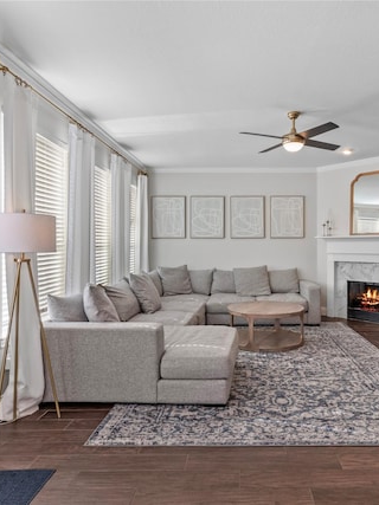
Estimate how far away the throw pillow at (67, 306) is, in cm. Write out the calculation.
Endpoints: (47, 308), (84, 308)
Physical size ≈ 32.4 cm
Size in pixels = 84 − 47 = 37 px
Focal length ≈ 370 px
Depth = focal length × physical size / size in pixels = 370 × 32.4 / 37 = 324.0 cm
